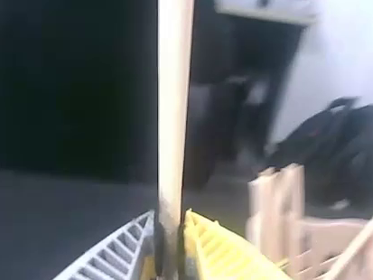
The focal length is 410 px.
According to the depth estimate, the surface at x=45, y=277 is 38.7cm from the camera.
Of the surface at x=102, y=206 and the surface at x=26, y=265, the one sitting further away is the surface at x=102, y=206.
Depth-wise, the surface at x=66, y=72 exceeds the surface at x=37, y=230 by 20.3cm.
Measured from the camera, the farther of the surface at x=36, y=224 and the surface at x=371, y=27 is the surface at x=371, y=27.
